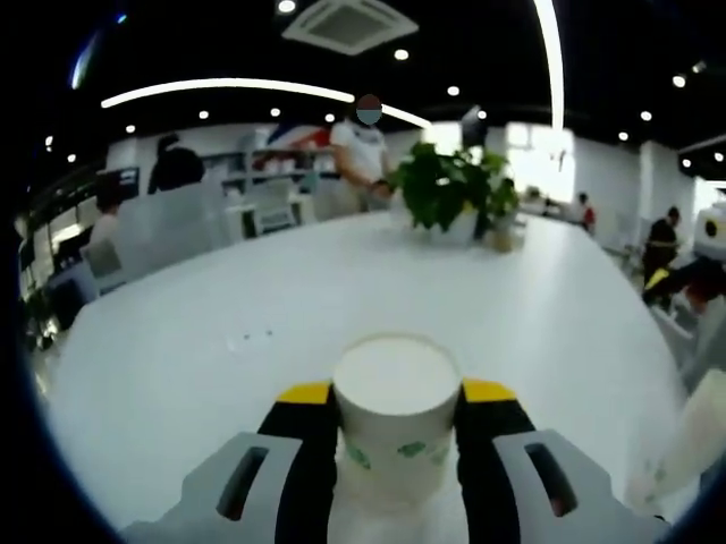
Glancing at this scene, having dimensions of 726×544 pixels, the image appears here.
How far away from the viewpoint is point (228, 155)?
3515 mm

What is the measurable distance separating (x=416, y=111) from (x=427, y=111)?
264 millimetres

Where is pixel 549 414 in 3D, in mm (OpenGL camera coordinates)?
(155, -129, -165)

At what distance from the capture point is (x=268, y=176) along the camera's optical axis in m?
4.27

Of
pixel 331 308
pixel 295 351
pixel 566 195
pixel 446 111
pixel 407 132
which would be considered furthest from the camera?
pixel 407 132

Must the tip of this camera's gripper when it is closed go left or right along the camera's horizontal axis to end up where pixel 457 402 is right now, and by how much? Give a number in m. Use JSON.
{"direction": "right", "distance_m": 0.031}

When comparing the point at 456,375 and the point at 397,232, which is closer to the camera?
the point at 456,375

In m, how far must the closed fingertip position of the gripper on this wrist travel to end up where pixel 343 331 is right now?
0.19

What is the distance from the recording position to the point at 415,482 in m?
0.09

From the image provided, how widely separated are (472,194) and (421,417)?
0.62 metres

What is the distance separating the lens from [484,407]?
2.93 inches

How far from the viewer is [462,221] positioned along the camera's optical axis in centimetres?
63.9

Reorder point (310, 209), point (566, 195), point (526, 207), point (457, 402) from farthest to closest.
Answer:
point (566, 195) → point (526, 207) → point (310, 209) → point (457, 402)

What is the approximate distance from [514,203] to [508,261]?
182mm

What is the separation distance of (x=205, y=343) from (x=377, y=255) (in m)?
0.44

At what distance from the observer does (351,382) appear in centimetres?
8.7

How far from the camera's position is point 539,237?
2.894ft

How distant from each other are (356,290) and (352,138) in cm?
125.0

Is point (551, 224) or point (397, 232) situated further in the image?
point (551, 224)

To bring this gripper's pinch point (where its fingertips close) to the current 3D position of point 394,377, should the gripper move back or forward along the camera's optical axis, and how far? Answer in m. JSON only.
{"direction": "back", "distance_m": 0.036}

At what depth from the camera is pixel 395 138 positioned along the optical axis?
5.58m

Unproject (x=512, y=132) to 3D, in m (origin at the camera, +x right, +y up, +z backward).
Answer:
(2.760, 3.249, -4.101)

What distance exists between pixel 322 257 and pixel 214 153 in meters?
4.79

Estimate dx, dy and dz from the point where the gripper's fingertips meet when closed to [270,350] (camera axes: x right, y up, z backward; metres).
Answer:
(-0.139, -0.037, -0.135)

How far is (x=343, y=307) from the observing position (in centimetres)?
36.2

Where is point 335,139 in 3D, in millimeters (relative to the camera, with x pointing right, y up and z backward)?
(-326, 867, -1306)
